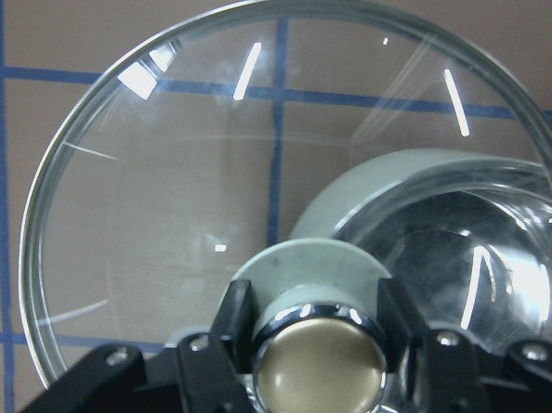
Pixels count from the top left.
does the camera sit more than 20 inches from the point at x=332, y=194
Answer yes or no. No.
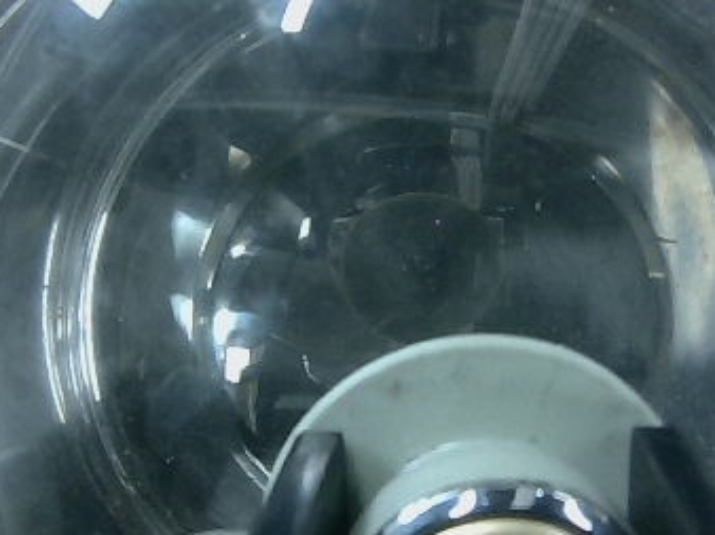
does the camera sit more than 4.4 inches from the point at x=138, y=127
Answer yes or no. Yes.
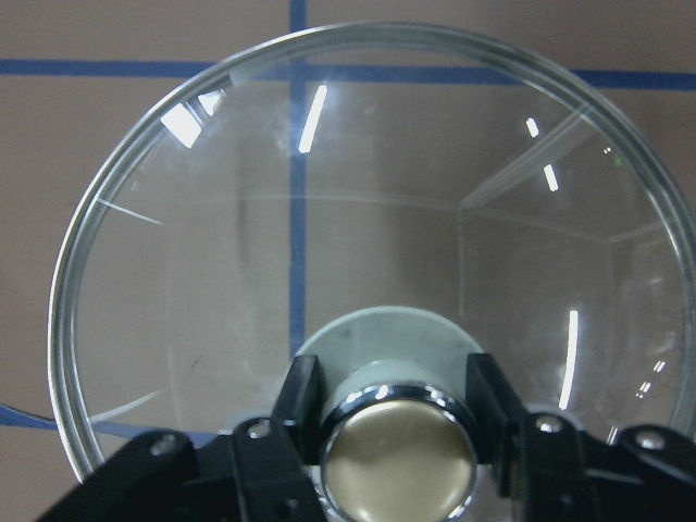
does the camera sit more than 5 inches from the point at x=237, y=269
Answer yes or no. Yes.
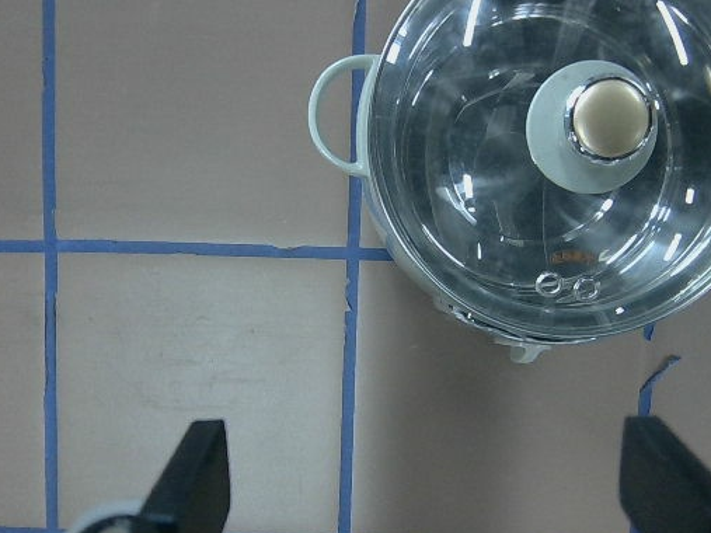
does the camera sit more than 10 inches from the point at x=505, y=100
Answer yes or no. Yes.
